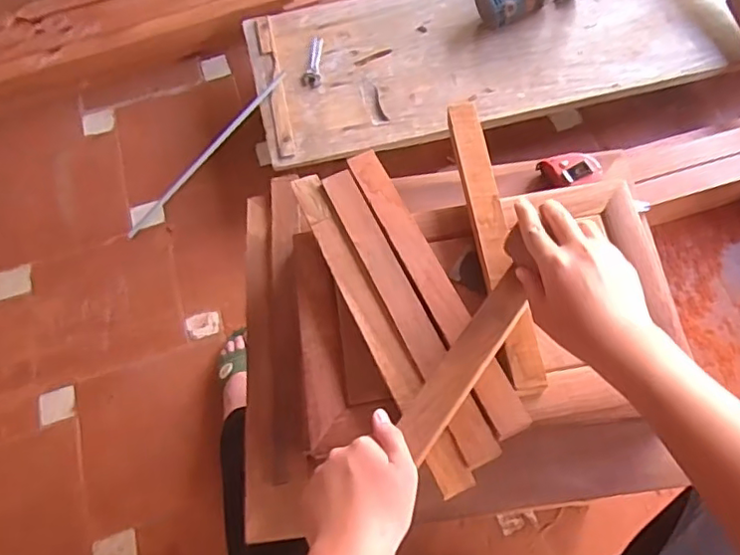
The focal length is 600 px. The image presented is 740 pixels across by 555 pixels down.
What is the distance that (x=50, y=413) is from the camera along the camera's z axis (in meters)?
1.20

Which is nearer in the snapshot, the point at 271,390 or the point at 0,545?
the point at 271,390

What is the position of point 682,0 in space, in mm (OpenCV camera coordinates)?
(747, -662, 1375)

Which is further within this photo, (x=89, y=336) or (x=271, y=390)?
(x=89, y=336)

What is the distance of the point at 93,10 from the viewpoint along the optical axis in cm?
156.2

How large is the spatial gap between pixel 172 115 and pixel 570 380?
4.049ft

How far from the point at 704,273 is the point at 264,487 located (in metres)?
0.97

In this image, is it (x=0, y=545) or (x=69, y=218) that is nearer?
(x=0, y=545)

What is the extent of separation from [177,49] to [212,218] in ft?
1.68

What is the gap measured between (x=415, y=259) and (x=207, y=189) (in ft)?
3.00

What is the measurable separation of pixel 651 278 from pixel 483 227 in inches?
7.01

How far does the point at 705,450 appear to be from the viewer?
33.6cm

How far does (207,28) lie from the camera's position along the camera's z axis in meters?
1.56

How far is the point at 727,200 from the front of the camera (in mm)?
1207

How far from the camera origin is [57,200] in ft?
4.76

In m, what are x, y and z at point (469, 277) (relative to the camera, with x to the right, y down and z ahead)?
(0.106, -0.001, 0.620)

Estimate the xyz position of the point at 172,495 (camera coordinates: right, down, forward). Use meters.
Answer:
(-0.351, 0.390, 1.088)

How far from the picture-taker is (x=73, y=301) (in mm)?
1301

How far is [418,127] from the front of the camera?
126.5 centimetres

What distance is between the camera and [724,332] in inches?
42.80

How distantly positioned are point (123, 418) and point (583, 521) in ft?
2.84

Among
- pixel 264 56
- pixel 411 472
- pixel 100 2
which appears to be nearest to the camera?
pixel 411 472

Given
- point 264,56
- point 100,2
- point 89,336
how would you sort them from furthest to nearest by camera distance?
point 100,2
point 264,56
point 89,336
